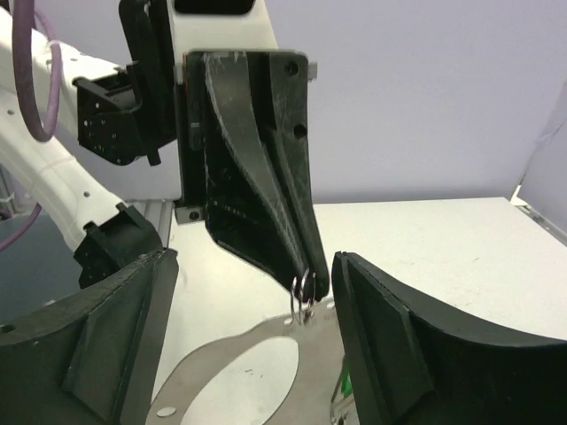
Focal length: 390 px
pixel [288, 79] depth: 7.6 in
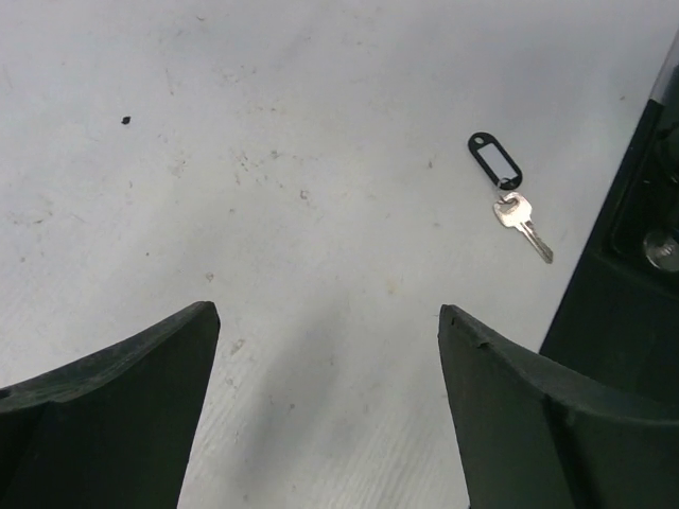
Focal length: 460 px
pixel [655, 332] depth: 11.5 in
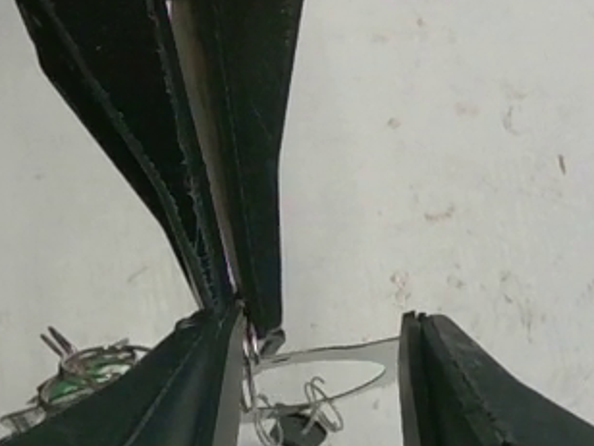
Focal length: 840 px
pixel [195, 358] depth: 4.6 in
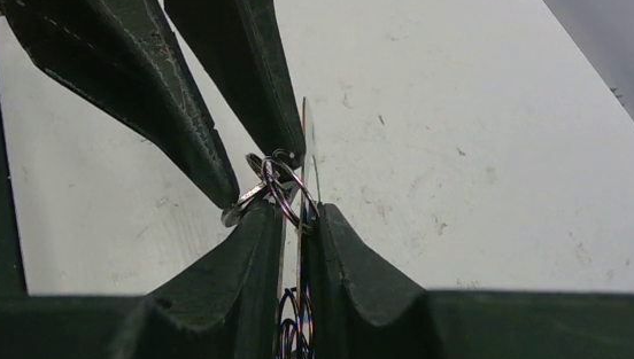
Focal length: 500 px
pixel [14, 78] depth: 16.8 in
